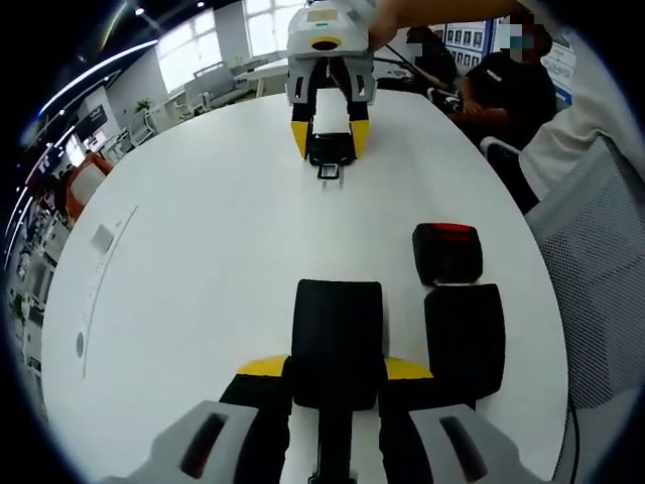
**Question:** In three-dimensional space, how far apart are the surface at <240, 337> and the surface at <401, 257>?
**Answer:** 13.6 centimetres

**Question:** Of the surface at <158, 232> and the surface at <305, 420>, which has the smaller depth?
**Answer:** The surface at <305, 420>

**Question:** Measure how far the surface at <158, 232> and the surface at <338, 160> are from each other.
**Answer:** 23.4 centimetres

**Question:** Distance from camera: which is greater, the surface at <303, 191> or the surface at <240, 337>?
**Answer:** The surface at <303, 191>

**Question:** Using depth, how far is the surface at <303, 191> from the surface at <305, 420>?
**Answer:** 20.1 centimetres

**Question:** camera to the surface at <338, 160> distance pls
**Answer:** 21.8 centimetres

**Question:** Need to know the nearer one: the surface at <326, 215> or the surface at <401, 257>.
**Answer:** The surface at <401, 257>

